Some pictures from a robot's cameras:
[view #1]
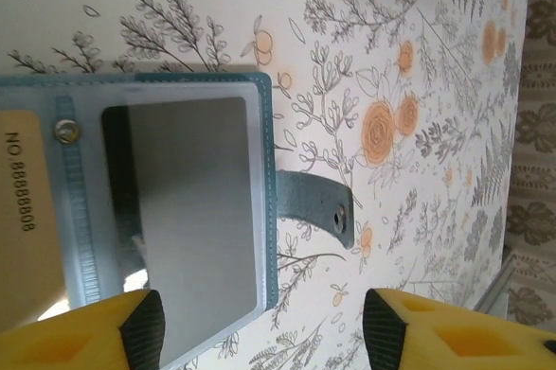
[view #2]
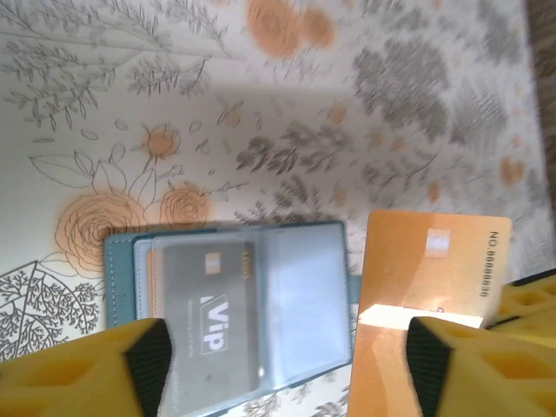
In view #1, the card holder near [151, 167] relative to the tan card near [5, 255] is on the right.
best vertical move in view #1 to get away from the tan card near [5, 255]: down
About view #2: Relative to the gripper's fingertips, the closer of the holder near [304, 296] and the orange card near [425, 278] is the orange card.
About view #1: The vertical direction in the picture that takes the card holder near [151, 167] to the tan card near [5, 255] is down.
